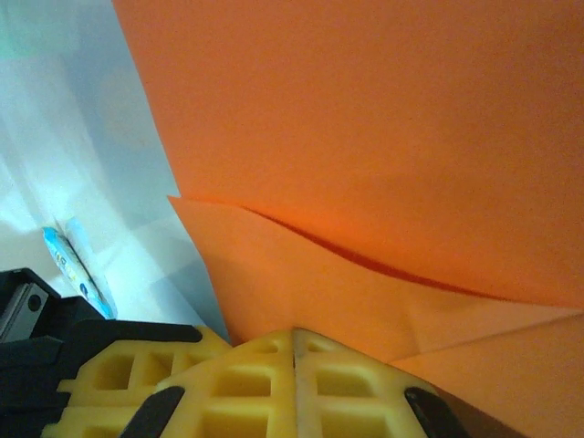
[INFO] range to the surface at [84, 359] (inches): 4
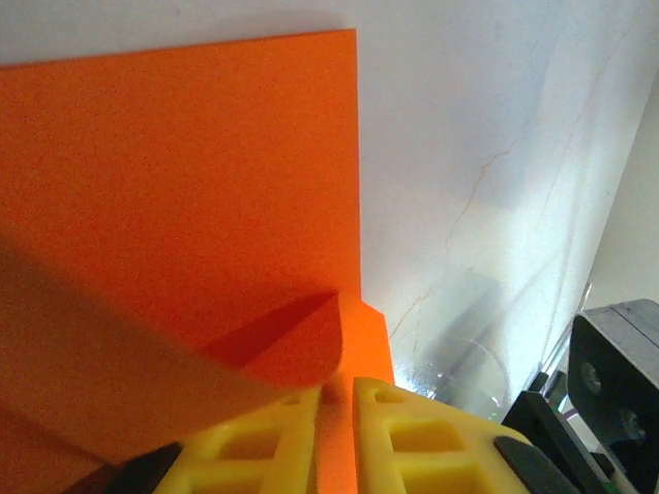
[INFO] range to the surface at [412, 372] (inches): 6
